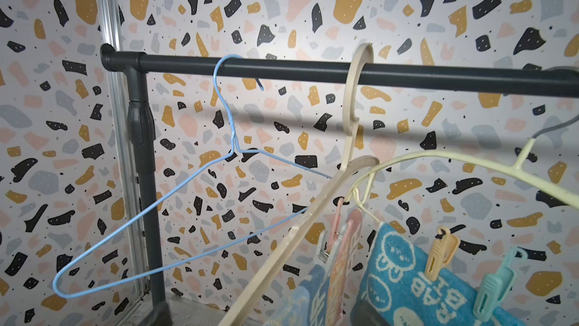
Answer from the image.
**Question:** If air were blown at the mint clothespin @ (498, 283) from the photo's middle outward, which way would the mint clothespin @ (498, 283) be pushed, left or right?
**Answer:** right

**Question:** Is the peach clothespin @ (446, 245) neither left of the centre nor in the exact middle of the photo?
**Answer:** yes

**Question:** After exchanging the two side halves of this picture, would the right half contain the mint clothespin @ (498, 283)?
**Answer:** no

